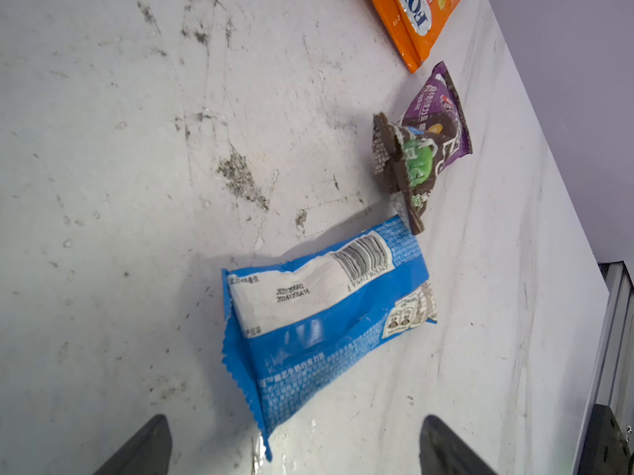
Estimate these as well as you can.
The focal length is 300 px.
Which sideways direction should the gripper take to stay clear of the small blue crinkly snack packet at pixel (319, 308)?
Left
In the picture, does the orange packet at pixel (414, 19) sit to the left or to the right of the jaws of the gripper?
Right
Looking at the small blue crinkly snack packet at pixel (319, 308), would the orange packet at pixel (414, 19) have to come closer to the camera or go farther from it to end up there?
Closer
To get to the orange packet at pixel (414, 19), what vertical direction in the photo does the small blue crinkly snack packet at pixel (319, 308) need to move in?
Up
